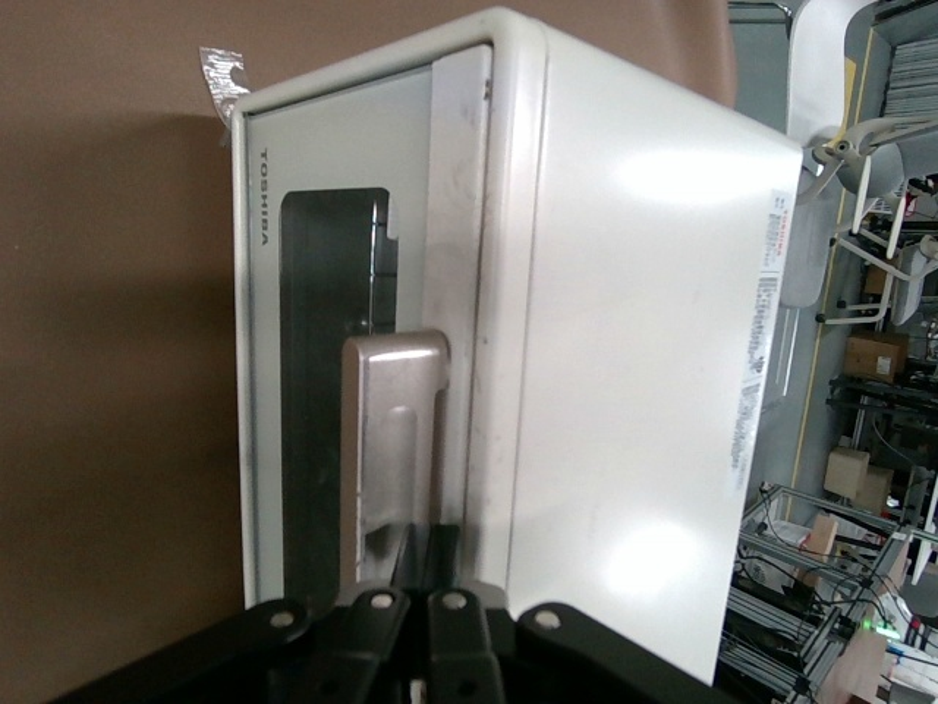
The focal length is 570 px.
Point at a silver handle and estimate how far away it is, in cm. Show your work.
Location: (396, 374)
Edges: (340, 457), (432, 459)
Span in the image = √((432 - 340)² + (459 - 457)²) = 92 px
Real span ≈ 2.5 cm
Depth = focal length · real span / span in the image = 570 · 2.5 / 92 = 15.5 cm
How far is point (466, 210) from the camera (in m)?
0.147
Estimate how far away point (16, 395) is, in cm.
24.4
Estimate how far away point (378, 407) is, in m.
0.145
